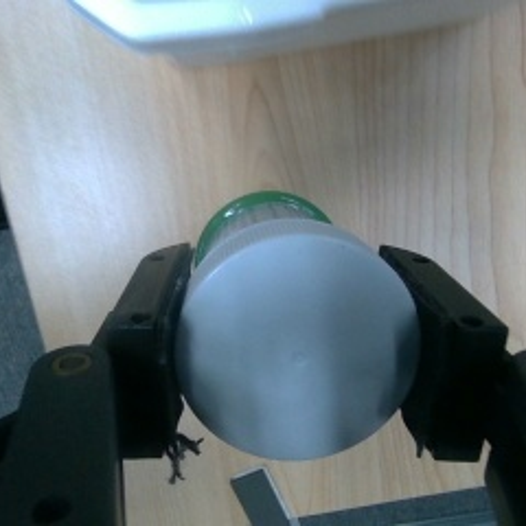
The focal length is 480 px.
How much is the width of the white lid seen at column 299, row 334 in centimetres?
4.0 centimetres.
